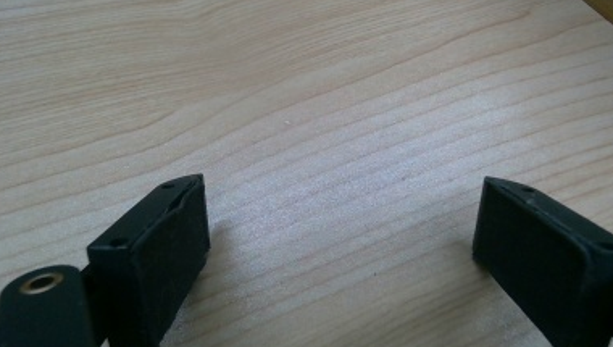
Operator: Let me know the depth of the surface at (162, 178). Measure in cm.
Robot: 11.4
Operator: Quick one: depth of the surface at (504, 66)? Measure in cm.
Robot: 13.8
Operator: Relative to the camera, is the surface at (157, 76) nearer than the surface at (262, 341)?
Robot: no
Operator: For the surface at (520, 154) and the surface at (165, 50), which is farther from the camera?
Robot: surface at (165, 50)
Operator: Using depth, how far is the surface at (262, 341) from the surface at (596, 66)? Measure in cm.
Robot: 16.1
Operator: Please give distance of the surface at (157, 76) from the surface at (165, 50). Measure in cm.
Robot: 1.4
